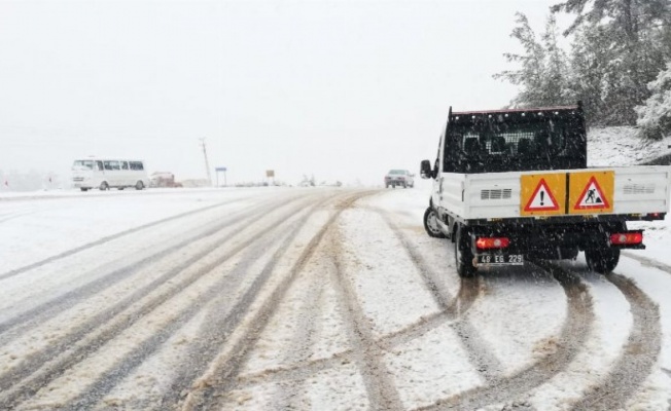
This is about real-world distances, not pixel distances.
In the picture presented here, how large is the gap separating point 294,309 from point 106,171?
29179 millimetres

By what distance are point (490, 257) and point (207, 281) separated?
4078 millimetres

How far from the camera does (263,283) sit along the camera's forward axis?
6.77 metres

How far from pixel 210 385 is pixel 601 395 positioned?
2879mm

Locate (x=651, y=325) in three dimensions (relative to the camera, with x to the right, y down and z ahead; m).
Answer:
(3.12, 1.18, 4.56)

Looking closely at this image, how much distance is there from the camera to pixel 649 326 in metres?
4.54

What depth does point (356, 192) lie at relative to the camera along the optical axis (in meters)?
24.4

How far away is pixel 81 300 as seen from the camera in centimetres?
610

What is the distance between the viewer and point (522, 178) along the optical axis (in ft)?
18.7

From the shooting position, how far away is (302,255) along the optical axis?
8.59 metres

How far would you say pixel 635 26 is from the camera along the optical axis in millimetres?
26516

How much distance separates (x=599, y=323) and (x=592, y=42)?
26296 mm

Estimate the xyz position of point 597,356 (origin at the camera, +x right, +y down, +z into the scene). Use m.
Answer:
(2.22, 1.28, 3.93)

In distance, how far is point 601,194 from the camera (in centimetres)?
570

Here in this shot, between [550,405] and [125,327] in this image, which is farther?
[125,327]

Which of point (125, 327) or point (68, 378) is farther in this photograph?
point (125, 327)

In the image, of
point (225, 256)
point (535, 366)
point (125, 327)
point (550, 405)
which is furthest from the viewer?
point (225, 256)

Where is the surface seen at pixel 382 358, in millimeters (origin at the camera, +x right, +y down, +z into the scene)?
(408, 1332, 4031)

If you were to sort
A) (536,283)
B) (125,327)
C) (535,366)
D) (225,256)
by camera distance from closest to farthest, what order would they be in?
(535,366) → (125,327) → (536,283) → (225,256)

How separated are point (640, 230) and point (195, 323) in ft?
18.3

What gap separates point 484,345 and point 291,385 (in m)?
1.84

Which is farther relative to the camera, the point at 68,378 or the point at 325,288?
the point at 325,288

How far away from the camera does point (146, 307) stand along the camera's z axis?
5.70m
